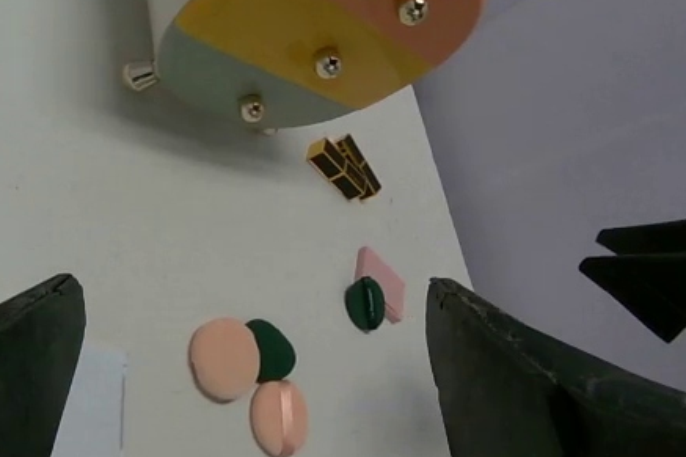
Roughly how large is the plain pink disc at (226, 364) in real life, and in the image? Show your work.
Real size ≈ 5.8 cm
Endpoints: (211, 321), (238, 396)
Apparent size = √((238 - 211)² + (396 - 321)²) = 80 px
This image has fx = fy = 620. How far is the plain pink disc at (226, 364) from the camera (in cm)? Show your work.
Depth = focal length · real size / apparent size = 620 · 5.8 / 80 = 45.0 cm
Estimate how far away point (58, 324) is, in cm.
13.3
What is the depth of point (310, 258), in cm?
59.2
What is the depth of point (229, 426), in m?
0.447
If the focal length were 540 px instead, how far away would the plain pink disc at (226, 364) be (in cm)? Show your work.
Depth = focal length · real size / apparent size = 540 · 5.8 / 80 = 39.1 cm
